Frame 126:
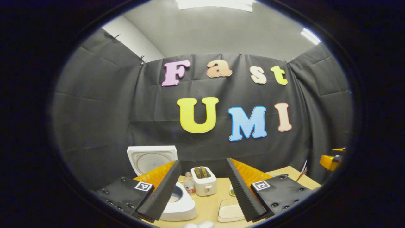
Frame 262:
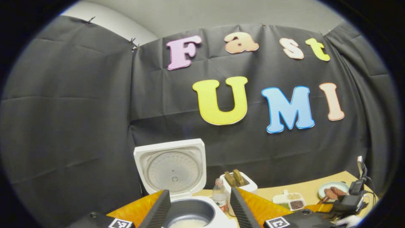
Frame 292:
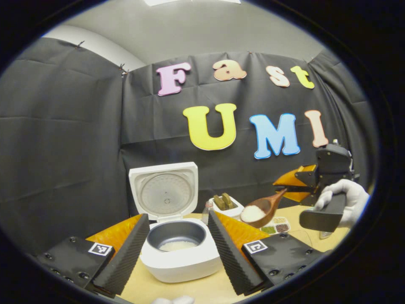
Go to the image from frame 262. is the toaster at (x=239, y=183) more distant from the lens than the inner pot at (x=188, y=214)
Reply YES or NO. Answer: YES.
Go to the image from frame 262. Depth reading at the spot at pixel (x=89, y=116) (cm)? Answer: 60.6 cm.
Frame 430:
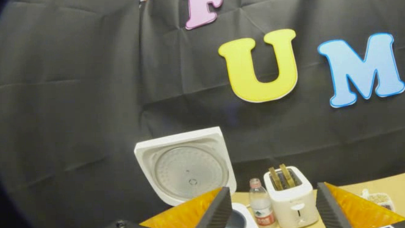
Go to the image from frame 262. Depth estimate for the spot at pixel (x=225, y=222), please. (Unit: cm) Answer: 27.0 cm.
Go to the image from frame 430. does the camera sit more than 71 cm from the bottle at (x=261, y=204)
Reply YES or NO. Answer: NO.
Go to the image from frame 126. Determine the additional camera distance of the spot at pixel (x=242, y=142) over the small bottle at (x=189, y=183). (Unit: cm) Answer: 29.3 cm.
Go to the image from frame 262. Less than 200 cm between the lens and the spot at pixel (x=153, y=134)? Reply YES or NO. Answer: YES.
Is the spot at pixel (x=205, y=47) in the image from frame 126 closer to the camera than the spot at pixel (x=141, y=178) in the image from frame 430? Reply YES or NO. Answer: NO.
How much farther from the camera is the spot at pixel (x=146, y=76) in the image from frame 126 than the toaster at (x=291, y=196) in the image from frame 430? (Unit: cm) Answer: 50.3 cm.
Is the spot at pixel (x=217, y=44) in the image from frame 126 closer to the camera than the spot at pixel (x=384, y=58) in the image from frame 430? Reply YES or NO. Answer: NO.
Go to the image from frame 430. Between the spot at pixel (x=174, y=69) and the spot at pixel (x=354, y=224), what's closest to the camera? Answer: The spot at pixel (x=354, y=224).
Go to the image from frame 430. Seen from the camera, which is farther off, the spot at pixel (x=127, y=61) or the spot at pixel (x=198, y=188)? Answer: The spot at pixel (x=127, y=61).
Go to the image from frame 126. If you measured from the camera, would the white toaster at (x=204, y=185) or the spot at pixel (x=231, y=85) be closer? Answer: The white toaster at (x=204, y=185).
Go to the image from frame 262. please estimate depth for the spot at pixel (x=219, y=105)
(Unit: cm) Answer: 88.8 cm.
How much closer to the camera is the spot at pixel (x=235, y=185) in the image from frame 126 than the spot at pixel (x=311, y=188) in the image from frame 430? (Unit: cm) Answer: 37.6 cm.
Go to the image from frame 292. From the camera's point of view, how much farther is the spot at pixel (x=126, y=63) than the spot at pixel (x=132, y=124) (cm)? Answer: 71.4 cm.
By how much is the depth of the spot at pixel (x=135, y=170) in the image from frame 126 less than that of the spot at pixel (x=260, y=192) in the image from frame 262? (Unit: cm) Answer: 24.5 cm.
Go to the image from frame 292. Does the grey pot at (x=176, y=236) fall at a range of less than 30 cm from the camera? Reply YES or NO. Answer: NO.
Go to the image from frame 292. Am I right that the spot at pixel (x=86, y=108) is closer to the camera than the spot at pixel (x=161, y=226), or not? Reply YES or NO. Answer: NO.
